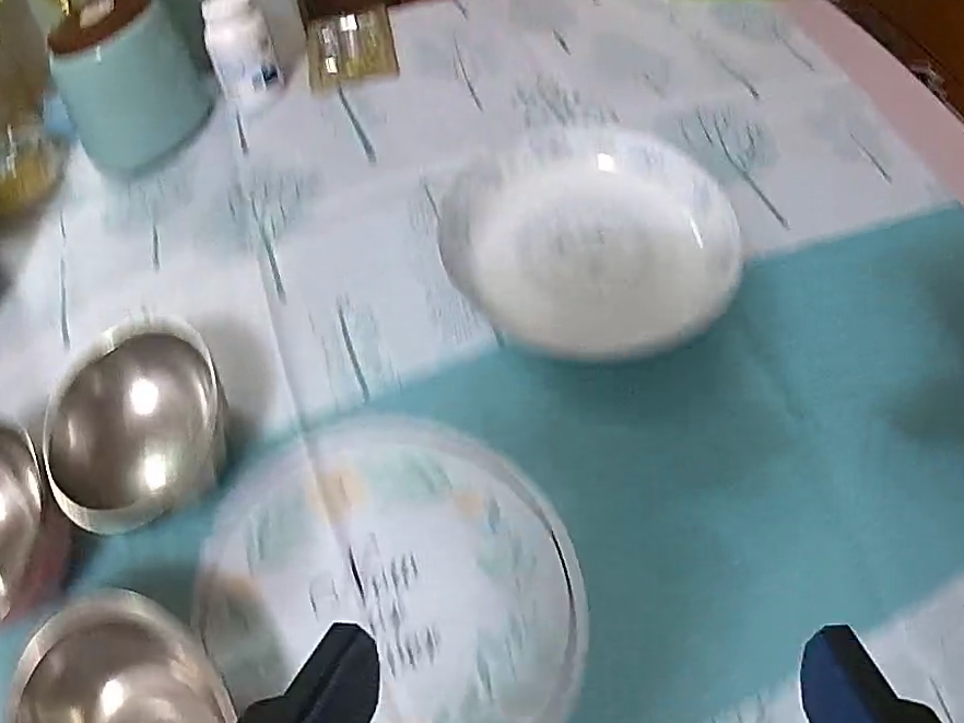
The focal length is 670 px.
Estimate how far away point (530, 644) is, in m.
0.313
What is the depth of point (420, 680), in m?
0.302
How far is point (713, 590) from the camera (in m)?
0.328
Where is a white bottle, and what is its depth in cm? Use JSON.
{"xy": [244, 57], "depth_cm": 38.7}
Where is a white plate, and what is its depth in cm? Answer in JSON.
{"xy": [596, 244], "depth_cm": 39.8}
